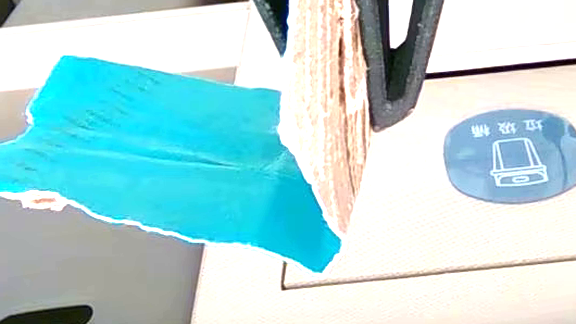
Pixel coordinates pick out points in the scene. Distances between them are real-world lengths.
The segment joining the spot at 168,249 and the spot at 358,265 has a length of 8.7in.
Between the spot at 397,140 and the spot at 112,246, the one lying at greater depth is the spot at 112,246.
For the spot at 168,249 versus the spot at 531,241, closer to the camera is the spot at 531,241.
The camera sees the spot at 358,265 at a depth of 18.0in.
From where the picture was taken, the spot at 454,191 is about 19.1in away.
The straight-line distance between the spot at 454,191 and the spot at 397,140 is 2.8in.
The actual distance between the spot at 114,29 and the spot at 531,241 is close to 18.5in.
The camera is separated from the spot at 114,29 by 29.0in.
